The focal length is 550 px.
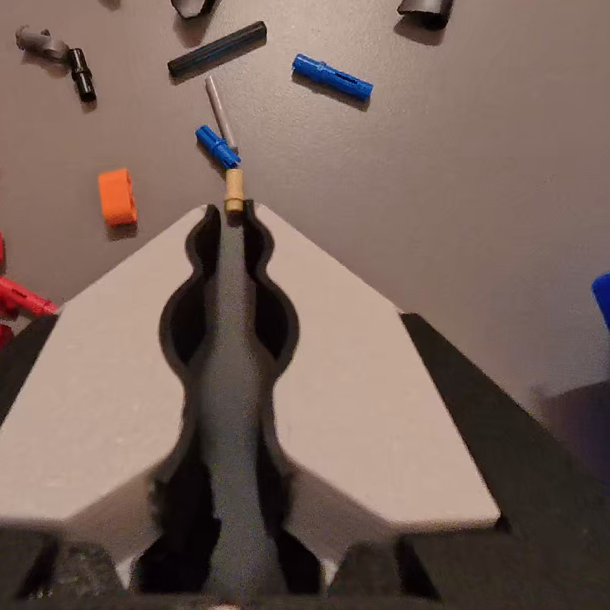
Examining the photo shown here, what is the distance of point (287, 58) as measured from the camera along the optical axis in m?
0.160

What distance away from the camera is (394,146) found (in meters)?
0.159

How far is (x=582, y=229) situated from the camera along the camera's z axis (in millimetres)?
159

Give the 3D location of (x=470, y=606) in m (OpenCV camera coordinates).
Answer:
(0.016, 0.030, 0.061)

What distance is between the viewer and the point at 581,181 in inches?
6.33

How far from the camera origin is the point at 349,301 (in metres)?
0.100

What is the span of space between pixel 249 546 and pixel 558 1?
176mm

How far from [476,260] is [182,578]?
0.112m

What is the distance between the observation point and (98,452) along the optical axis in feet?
0.228

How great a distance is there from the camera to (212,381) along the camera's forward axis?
14.7 cm

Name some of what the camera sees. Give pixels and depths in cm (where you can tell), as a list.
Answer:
- small tan pin (234, 189)
- blue pin (217, 146): 15.0 cm

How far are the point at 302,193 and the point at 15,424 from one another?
0.342 feet

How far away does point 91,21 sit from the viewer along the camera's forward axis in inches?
6.21

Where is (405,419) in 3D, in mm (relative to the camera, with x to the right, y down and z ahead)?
(13, 15, 80)
